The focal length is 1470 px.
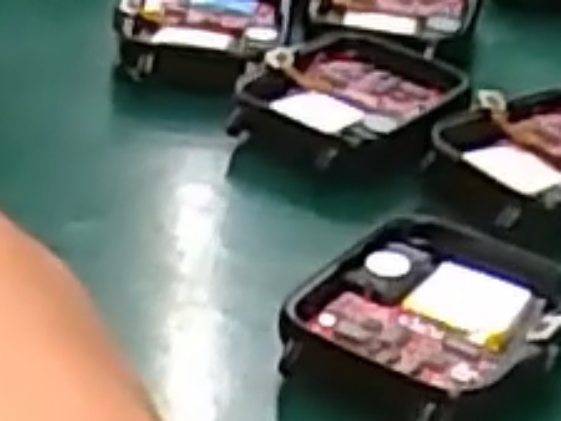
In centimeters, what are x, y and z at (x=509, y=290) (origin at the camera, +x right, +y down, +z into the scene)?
(3.7, 1.3, 24.3)

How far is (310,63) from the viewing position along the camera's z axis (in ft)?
0.999

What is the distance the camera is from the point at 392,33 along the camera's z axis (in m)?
0.322

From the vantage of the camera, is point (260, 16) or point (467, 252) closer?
point (467, 252)

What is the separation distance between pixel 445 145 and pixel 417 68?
0.032 meters

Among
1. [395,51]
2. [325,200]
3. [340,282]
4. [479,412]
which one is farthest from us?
[395,51]

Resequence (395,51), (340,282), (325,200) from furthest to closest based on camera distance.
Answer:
1. (395,51)
2. (325,200)
3. (340,282)

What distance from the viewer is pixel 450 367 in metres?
0.227

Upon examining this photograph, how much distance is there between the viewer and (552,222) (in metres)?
0.270

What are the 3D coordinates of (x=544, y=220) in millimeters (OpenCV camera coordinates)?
(47, 2, 269)

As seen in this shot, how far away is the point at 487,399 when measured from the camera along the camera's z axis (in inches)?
8.55

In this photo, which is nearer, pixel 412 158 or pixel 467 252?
pixel 467 252

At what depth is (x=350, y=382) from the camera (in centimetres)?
22.1

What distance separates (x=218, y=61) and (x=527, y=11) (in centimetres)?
9.4

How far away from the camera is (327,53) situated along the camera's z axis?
0.307m

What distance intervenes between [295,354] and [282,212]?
0.060 meters

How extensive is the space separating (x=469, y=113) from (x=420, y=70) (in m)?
0.024

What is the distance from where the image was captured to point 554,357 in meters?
0.226

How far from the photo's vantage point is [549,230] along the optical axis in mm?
270

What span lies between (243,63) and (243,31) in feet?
0.070

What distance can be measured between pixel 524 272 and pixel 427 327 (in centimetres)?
2.2

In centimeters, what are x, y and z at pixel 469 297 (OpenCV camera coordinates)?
(3.0, 1.4, 24.3)

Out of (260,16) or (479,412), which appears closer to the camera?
(479,412)
